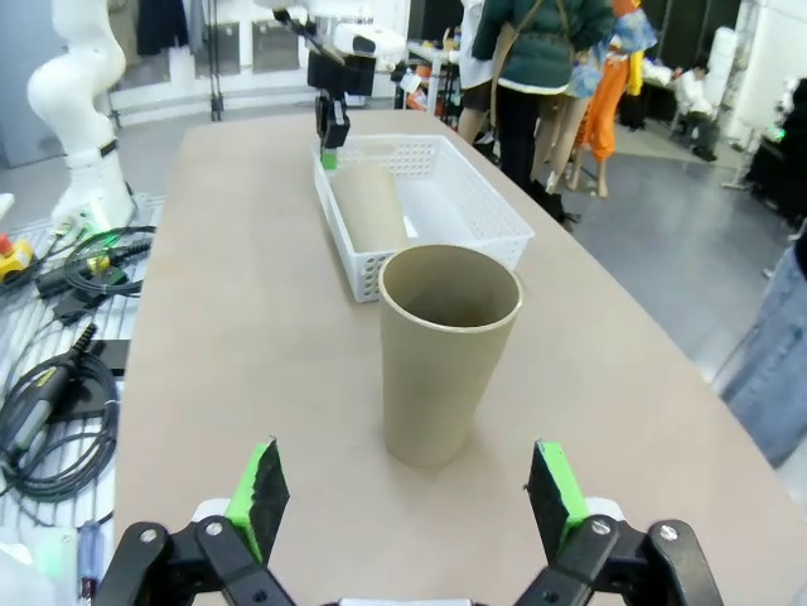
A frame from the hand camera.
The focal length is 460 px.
<question>Would a 11 cm slot accommodate the cup near (x=452, y=299) widthwise?</question>
<answer>Yes</answer>
<question>Identify the one closer to the camera: the basket or the cup near (x=452, y=299).</question>
<answer>cup</answer>
